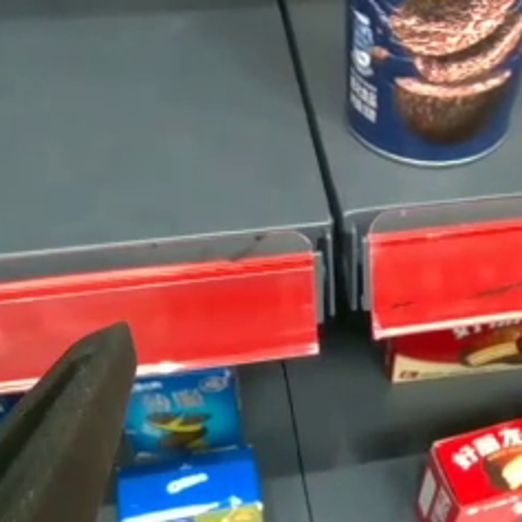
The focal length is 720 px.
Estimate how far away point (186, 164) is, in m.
0.283
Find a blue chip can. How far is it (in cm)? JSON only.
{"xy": [439, 27], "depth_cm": 25.8}
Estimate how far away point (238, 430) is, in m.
0.619
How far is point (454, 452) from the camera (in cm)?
56.8
